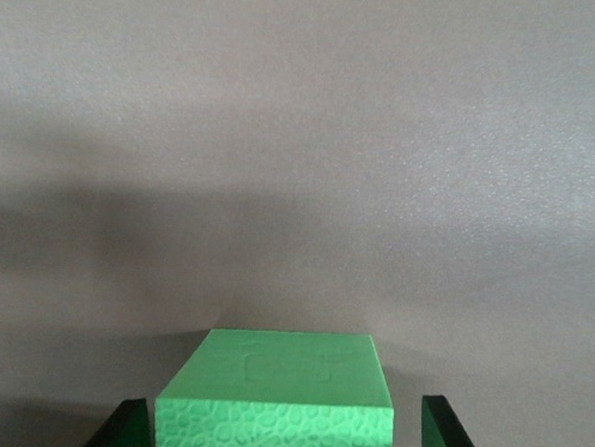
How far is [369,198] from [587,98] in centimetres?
8.6

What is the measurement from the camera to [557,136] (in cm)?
16.4

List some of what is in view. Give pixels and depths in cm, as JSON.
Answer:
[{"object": "green block", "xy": [275, 428], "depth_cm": 11.2}]

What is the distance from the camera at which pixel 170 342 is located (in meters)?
0.175

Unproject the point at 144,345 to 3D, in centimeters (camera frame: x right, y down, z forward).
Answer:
(-5.8, 4.6, 17.6)

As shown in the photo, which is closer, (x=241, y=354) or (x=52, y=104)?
(x=241, y=354)

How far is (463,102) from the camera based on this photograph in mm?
165

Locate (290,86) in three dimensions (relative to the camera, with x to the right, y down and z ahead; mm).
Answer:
(-2, -49, 168)

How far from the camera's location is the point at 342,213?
17.0cm

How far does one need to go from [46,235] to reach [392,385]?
0.142m

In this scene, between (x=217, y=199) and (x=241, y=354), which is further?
(x=217, y=199)

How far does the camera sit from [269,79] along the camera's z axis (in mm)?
169

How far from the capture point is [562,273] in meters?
0.166

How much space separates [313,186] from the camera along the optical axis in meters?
0.170

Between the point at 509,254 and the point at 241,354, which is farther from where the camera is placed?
the point at 509,254

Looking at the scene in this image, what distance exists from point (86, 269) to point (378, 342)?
11.3 cm

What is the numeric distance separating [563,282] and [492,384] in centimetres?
4.6

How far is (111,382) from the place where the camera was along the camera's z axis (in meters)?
0.177
